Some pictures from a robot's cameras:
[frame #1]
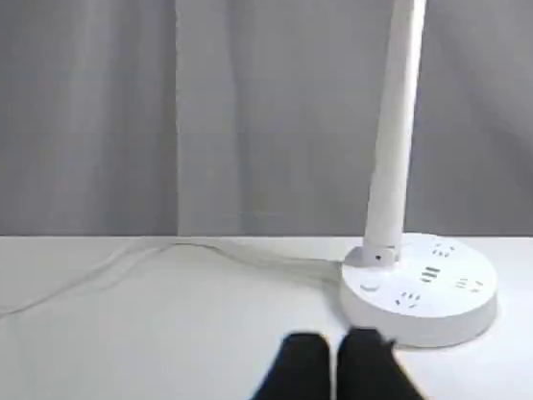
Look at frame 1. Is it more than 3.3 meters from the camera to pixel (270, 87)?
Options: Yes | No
No
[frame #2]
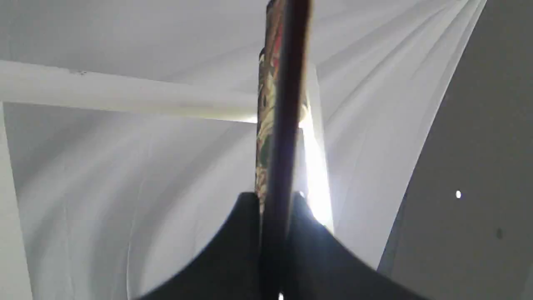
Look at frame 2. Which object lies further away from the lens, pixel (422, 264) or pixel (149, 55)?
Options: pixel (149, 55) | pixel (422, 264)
pixel (422, 264)
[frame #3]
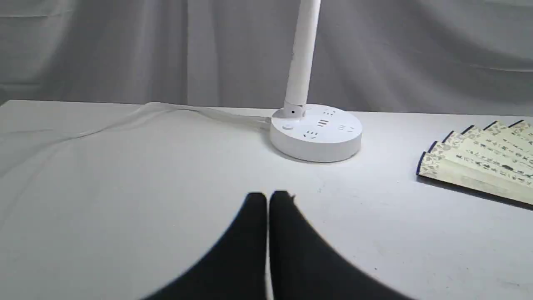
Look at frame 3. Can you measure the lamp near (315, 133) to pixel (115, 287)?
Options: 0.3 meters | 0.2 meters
0.3 meters
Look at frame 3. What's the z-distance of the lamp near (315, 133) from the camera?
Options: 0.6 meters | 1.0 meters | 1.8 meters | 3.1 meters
0.6 meters
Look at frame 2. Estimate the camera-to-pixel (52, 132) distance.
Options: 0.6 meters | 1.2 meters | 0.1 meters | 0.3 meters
1.2 meters
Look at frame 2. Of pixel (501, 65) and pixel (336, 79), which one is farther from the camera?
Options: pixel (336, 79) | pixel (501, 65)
pixel (501, 65)
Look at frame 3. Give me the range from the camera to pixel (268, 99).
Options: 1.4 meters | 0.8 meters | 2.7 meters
1.4 meters
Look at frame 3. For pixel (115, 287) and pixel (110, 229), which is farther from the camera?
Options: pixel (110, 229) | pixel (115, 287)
pixel (110, 229)
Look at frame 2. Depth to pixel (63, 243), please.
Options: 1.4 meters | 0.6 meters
1.4 meters
